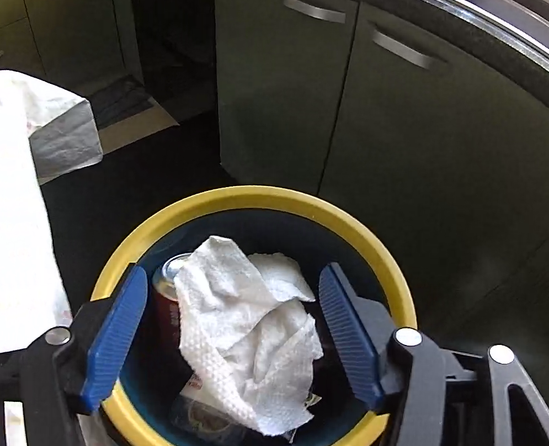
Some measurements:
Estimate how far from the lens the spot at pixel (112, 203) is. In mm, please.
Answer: 1059 millimeters
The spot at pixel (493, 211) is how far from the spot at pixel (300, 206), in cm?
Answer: 32.5 centimeters
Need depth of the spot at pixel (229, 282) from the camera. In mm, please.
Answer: 246 millimeters
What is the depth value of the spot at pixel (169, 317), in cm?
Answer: 24.8 centimeters
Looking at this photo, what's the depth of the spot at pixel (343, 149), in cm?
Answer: 61.6 centimeters
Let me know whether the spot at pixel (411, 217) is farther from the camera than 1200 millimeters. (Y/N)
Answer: N
